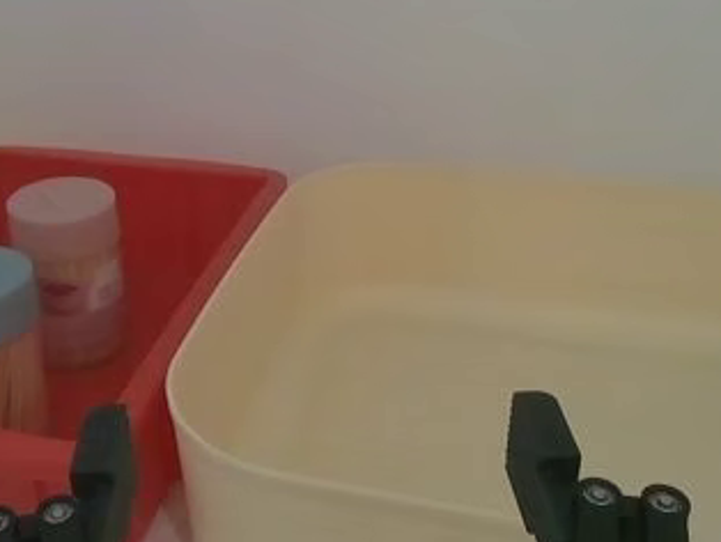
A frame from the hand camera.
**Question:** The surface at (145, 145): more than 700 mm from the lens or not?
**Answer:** No.

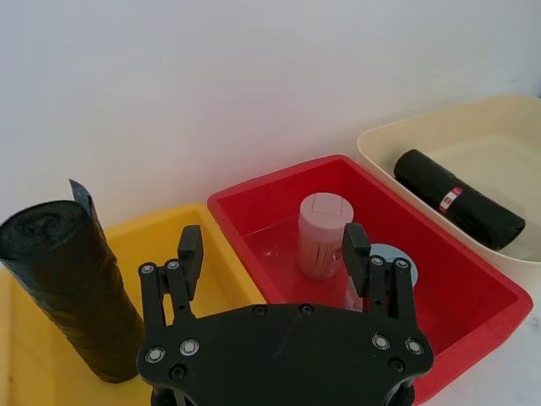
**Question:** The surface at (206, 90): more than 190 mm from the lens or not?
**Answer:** Yes.

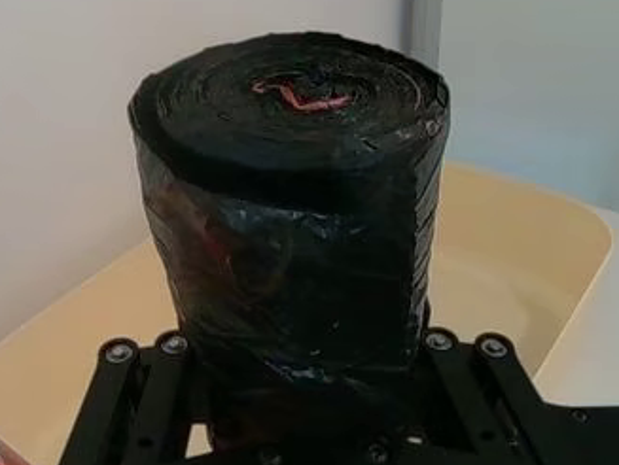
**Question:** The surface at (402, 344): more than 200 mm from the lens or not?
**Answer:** No.

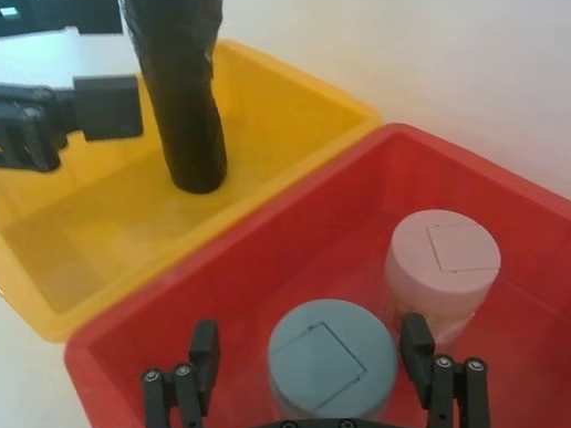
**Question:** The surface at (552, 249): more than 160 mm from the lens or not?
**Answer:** Yes.

